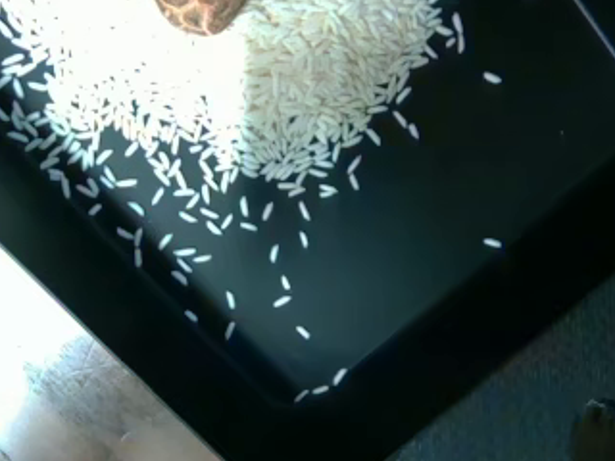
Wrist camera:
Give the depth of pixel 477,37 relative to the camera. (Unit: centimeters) ~20.2 cm
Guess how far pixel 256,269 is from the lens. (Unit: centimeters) ~21.3 cm
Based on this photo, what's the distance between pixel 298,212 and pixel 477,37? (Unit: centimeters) ~8.1 cm
